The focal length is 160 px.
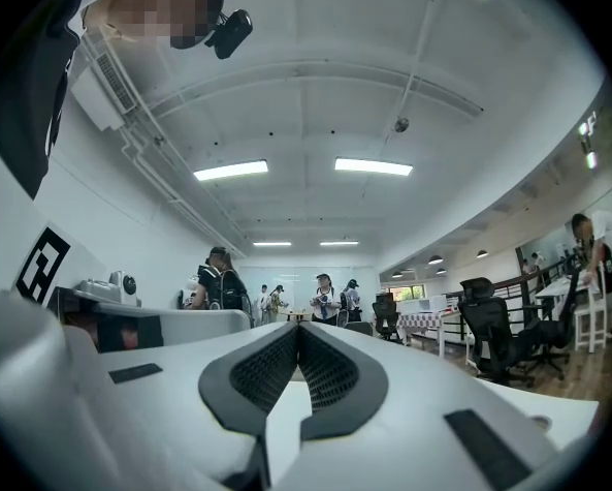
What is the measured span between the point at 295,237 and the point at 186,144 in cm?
456.2

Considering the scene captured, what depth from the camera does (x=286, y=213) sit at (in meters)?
4.827

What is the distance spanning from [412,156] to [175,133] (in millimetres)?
4620

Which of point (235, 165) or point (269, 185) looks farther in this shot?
point (269, 185)

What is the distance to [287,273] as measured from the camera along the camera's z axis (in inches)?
221.31

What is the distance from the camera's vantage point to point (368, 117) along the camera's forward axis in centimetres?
199.8

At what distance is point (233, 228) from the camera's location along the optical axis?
5.198 meters

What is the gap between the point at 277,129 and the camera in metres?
2.259

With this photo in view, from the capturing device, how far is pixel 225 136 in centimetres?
225.4

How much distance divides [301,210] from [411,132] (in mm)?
3396

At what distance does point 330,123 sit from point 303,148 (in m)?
0.687

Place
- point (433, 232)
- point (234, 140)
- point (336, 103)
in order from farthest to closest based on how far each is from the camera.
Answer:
point (433, 232) > point (234, 140) > point (336, 103)

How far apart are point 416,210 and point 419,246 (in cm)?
93.3

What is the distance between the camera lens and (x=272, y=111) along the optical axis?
1.931 m

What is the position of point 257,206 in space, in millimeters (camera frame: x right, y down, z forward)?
(-1446, -1171, 4421)

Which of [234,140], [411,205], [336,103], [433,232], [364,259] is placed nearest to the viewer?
[336,103]

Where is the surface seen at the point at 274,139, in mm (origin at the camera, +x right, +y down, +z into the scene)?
(-567, -1918, 2431)

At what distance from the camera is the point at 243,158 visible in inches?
109.70

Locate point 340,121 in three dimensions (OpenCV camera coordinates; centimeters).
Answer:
(57.6, -203.6, 212.3)

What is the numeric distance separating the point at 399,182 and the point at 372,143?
144.3 centimetres

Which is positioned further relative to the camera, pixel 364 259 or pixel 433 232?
pixel 364 259

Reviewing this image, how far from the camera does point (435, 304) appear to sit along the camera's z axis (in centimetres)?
200.2

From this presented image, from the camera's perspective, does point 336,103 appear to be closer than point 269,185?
Yes
